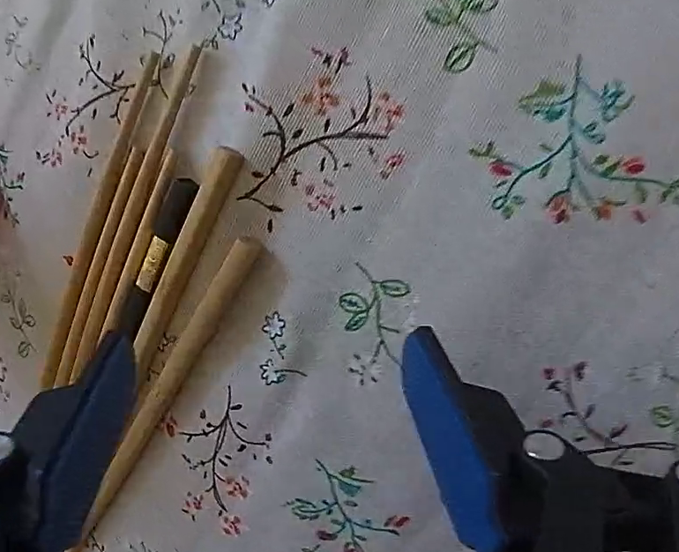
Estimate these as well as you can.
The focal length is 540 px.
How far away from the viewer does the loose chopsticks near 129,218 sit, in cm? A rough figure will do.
Its depth is about 18 cm.
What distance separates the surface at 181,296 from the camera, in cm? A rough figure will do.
It's about 18 cm away.
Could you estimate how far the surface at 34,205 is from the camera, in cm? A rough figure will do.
Roughly 20 cm from the viewpoint.
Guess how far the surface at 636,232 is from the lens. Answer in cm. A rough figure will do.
It's 13 cm away.
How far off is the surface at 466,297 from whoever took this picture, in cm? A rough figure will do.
About 15 cm from the camera.
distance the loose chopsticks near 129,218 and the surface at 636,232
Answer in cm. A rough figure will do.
Roughly 16 cm in a straight line.
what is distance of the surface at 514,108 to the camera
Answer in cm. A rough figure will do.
I'd say 13 cm.
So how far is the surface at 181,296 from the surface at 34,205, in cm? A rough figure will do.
They're about 9 cm apart.
